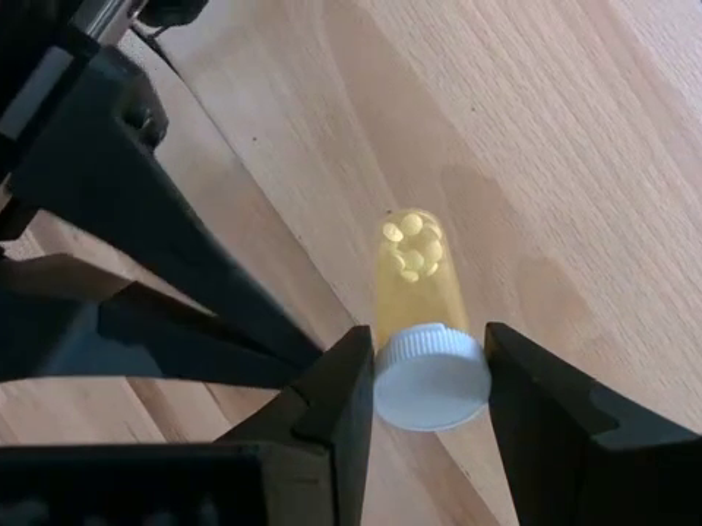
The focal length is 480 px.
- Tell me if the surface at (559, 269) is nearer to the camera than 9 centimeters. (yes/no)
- No
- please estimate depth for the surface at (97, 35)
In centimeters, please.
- 8.7 centimeters
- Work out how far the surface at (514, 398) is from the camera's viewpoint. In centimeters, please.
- 7.9 centimeters
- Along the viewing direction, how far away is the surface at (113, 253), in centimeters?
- 35.7 centimeters
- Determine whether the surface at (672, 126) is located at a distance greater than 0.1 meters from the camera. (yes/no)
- Yes
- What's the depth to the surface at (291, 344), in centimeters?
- 11.9 centimeters
